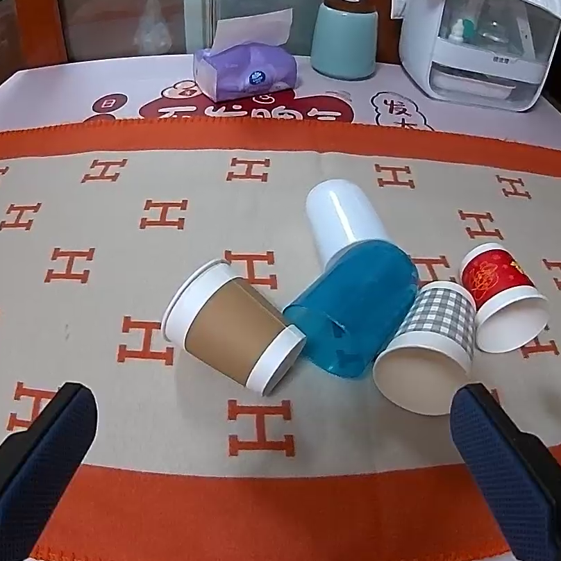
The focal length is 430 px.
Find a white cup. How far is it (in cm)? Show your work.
Position in the image: (345, 219)
Edge pixels: (312, 229), (373, 206)
Size in pixels = sqrt((373 - 312)^2 + (229 - 206)^2) = 65 px
True size ≈ 5.8 cm
Depth = focal length * true size / size in pixels = 430 * 5.8 / 65 = 38.4 cm
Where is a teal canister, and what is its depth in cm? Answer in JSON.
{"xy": [345, 37], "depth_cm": 61.6}
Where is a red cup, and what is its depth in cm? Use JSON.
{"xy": [500, 293], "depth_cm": 30.4}
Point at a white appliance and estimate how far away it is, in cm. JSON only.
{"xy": [479, 26], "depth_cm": 55.4}
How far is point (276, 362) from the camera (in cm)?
27.1
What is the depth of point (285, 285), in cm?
37.8
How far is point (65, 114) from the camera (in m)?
0.579
